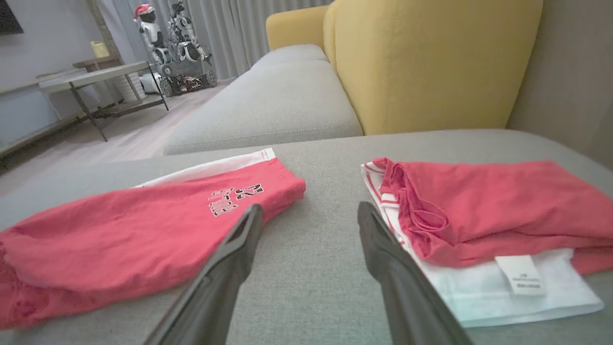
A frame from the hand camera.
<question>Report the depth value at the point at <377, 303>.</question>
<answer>17.8 centimeters</answer>
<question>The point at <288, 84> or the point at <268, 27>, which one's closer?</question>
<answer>the point at <288, 84></answer>
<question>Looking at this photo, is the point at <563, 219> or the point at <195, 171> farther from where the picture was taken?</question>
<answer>the point at <195, 171></answer>
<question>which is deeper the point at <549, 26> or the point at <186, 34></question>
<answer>the point at <186, 34></answer>
